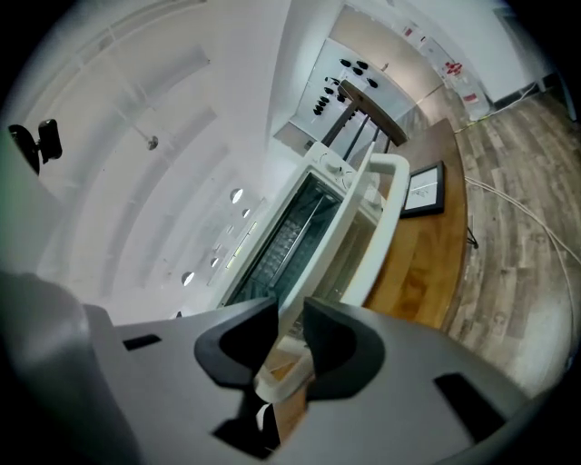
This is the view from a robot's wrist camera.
(1) Estimate the true distance between the spot at x=163, y=199 and the spot at x=216, y=123. Measure in m. Just the number.
Solution: 2.43
(2) Estimate the true distance between the spot at x=231, y=128 and the spot at x=170, y=160. Measure in m. Just the number.
Solution: 1.70
(3) Estimate the true distance between the spot at x=192, y=136 and the spot at x=296, y=122. Measure in m. Just the number.
Solution: 2.99
(4) What's the distance from my viewpoint to the spot at x=231, y=128 (m)? Just the number.
Solution: 2.89
(5) Depth reading at the spot at x=192, y=136 (m)? Just the number.
Solution: 2.48
(6) In this image, which is closer: the spot at x=170, y=160 or the spot at x=296, y=122?
Solution: spot at x=170, y=160
